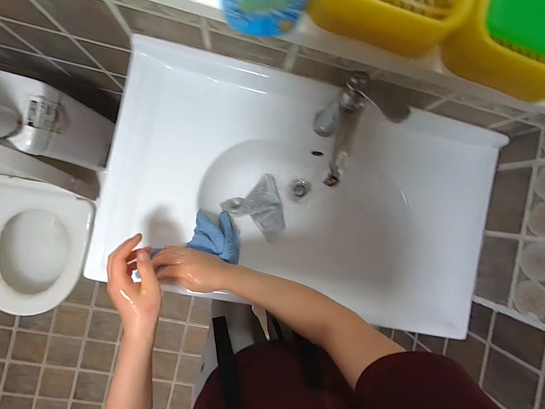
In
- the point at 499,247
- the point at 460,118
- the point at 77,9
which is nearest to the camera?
the point at 77,9

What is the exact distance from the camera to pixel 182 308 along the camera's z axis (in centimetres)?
130.9

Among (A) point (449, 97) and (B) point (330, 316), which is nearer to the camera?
(B) point (330, 316)

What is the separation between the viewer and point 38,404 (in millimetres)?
1213

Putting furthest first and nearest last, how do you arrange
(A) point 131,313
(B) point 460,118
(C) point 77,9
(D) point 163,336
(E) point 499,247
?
(D) point 163,336 → (B) point 460,118 → (E) point 499,247 → (C) point 77,9 → (A) point 131,313

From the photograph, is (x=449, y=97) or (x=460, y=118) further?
(x=460, y=118)

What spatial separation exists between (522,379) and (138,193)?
43.98 inches

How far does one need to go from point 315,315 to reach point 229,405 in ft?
0.643

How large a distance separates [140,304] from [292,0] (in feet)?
1.267

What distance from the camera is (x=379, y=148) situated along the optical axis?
61.5 centimetres

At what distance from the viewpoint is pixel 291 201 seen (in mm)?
683

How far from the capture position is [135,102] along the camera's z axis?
0.483 meters

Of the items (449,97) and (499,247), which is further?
(499,247)

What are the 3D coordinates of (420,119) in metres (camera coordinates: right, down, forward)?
(0.411, -0.235, 0.701)

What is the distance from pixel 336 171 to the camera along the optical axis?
16.82 inches

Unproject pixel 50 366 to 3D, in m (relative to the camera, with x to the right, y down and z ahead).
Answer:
(-1.078, 0.788, 1.230)

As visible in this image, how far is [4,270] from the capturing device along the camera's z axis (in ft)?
2.722

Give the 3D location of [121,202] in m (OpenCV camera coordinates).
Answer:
(-0.289, -0.005, 0.485)

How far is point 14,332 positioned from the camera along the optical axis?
1.193 m

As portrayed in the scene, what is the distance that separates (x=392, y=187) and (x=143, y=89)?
581mm

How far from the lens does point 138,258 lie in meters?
0.375

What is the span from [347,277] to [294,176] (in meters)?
0.332

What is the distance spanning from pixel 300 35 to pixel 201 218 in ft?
1.303
